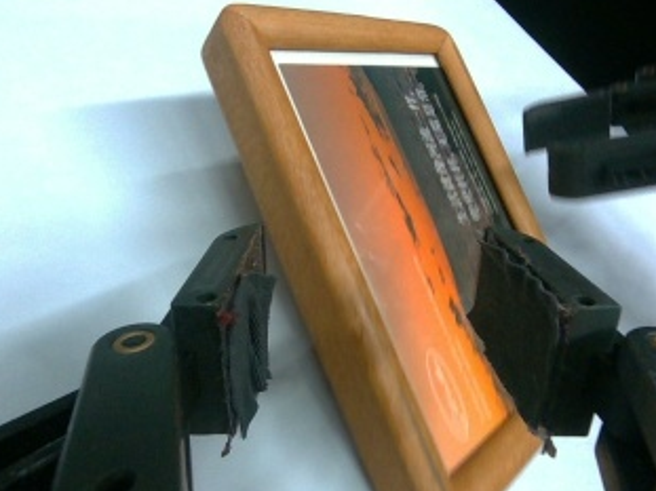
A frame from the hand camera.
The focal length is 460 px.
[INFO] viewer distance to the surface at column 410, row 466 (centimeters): 12.1
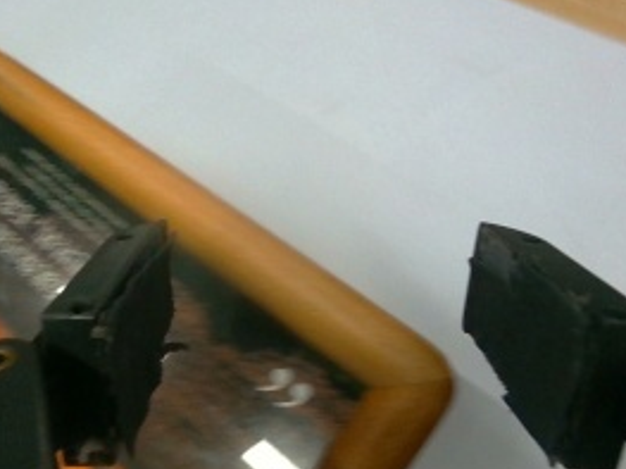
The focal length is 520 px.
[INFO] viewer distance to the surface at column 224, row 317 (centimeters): 12.9
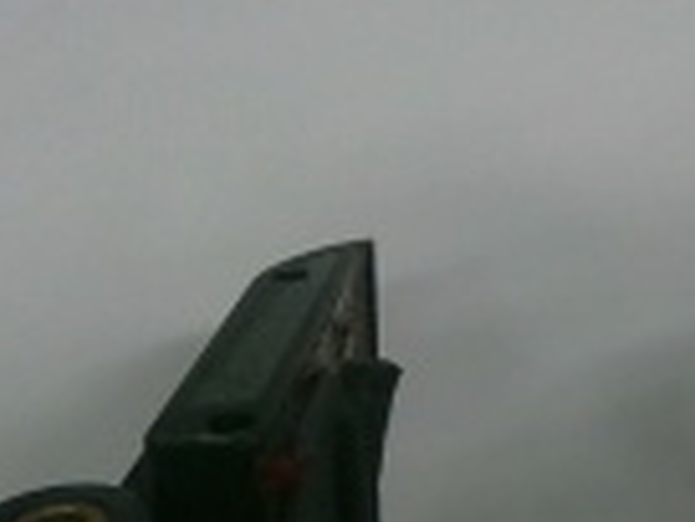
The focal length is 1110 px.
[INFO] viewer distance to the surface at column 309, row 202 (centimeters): 16.2
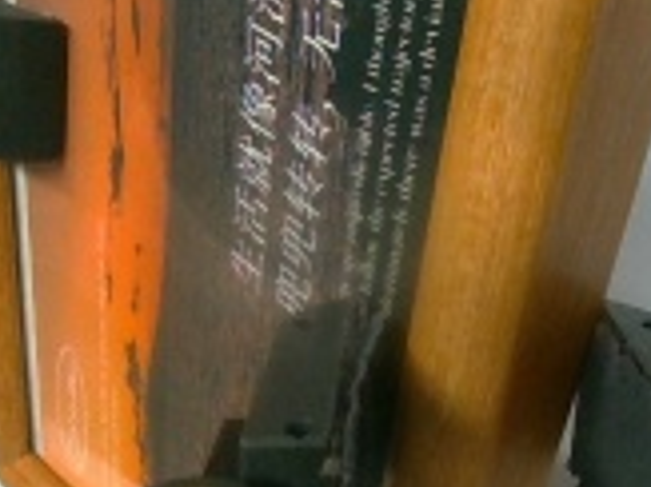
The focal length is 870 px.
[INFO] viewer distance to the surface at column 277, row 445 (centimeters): 7.0
